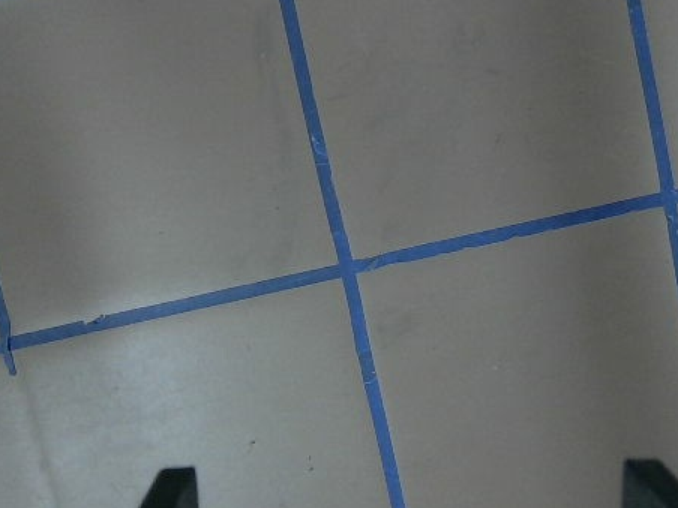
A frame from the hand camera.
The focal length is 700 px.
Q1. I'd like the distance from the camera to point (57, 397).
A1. 51.0 cm or so.

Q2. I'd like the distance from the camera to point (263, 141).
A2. 48.9 cm or so.

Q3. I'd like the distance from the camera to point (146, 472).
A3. 51.9 cm or so.

